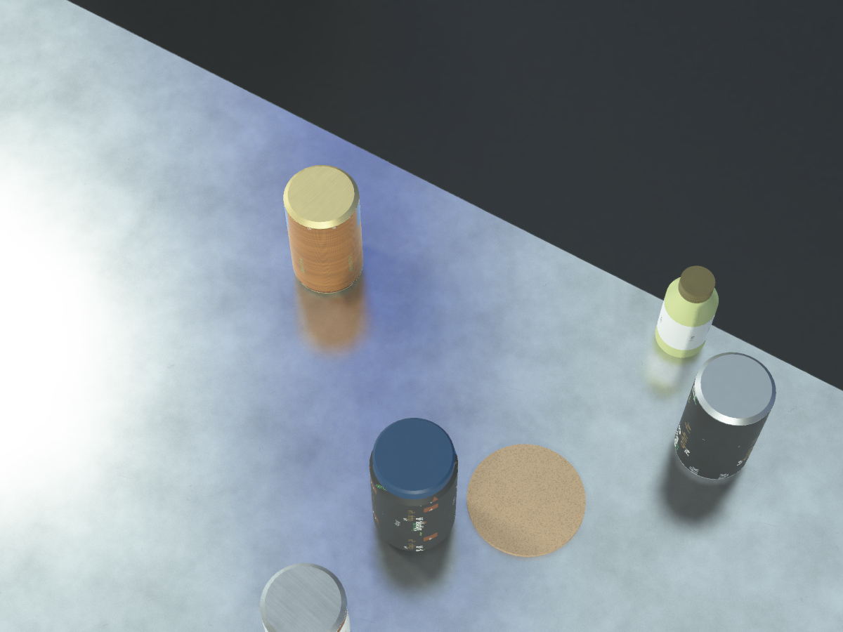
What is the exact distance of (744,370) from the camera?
1255 millimetres

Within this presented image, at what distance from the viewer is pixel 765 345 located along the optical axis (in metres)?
2.294

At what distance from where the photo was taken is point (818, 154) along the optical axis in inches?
96.79

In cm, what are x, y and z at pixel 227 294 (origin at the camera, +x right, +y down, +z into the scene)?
(-18.0, -2.0, 142.8)

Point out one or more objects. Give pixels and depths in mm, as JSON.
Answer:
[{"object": "jar", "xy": [414, 484], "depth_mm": 1198}]

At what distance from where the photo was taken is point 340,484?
133.7cm

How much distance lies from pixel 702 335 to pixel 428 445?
0.988ft

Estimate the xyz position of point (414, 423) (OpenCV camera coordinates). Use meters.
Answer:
(-0.006, 0.085, 1.223)

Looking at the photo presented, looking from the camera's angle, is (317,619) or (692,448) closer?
(317,619)

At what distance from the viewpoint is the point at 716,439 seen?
126.7 centimetres

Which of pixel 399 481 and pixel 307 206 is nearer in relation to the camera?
pixel 399 481

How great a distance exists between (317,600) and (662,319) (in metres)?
0.418

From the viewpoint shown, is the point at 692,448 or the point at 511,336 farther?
the point at 511,336

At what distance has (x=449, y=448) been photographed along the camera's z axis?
47.75 inches

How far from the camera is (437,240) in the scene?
1.456 m

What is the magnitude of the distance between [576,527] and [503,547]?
0.066m

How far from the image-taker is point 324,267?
1.383 metres

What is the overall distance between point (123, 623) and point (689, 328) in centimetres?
54.6
